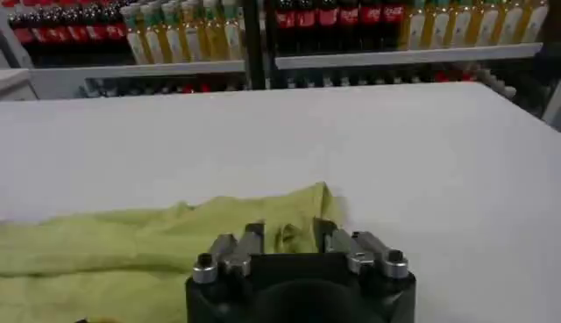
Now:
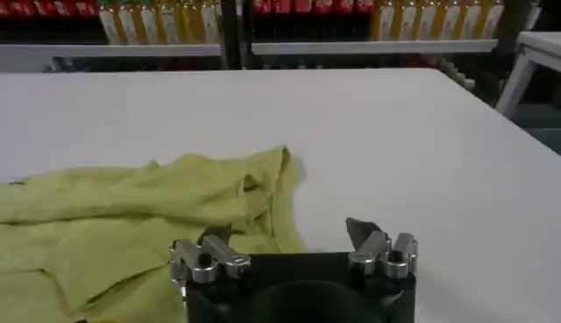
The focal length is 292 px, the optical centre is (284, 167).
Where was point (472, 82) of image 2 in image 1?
[513, 89]
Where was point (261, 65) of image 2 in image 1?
[285, 79]
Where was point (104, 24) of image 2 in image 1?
[132, 45]
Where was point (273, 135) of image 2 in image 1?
[304, 166]
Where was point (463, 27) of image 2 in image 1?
[501, 32]
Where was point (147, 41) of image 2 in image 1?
[172, 60]
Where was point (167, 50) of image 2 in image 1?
[192, 68]
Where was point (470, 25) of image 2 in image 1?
[509, 29]
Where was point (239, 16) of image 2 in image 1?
[262, 30]
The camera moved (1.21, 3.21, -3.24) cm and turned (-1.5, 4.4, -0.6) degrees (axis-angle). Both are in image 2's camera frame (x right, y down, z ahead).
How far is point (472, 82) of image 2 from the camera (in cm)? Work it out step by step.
Same point in image 1: (513, 89)
Lens distortion: small
Without the rotation = (513, 89) rotated by (1.5, -4.4, 0.6) degrees = (481, 87)
Disparity in x = 481 - 472 = 9 px, too small to triangulate
Depth ≈ 112.3 cm
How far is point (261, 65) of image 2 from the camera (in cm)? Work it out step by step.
Same point in image 1: (285, 79)
Lens distortion: small
Without the rotation = (285, 79) rotated by (1.5, -4.4, 0.6) degrees = (263, 70)
Disparity in y = 70 - 65 = 5 px, too small to triangulate
Depth ≈ 112.3 cm
